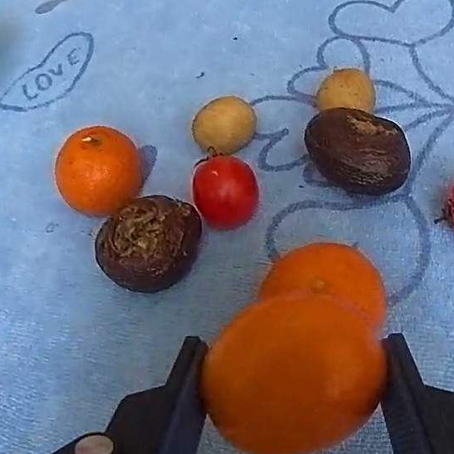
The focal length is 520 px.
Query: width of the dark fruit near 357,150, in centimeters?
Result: 4.1 cm.
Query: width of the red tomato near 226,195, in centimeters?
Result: 2.5 cm.
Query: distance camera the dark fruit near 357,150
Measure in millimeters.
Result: 185 mm.
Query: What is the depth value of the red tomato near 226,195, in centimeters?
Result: 18.9 cm.
